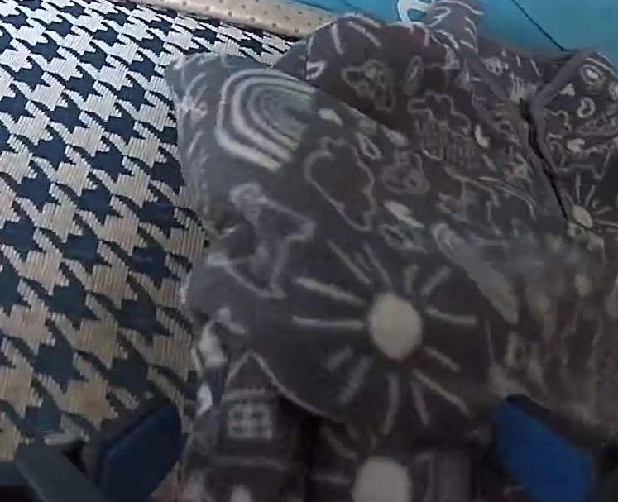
Checking: how far is the spot at [38, 134] from my camera right now?

23.4 cm.

Nearer to camera: the spot at [52, 109], or the spot at [47, 228]?

The spot at [47, 228].

I'm trying to tell which is farther from the camera, the spot at [83, 23] or the spot at [11, 304].

The spot at [83, 23].

The spot at [513, 199] — depth?

26.4 cm.

Based on this photo, what's the distance between the spot at [83, 23] and the spot at [47, 228]?

13.8 cm.

Give me the range from the camera to the spot at [380, 64].

25.9 cm.

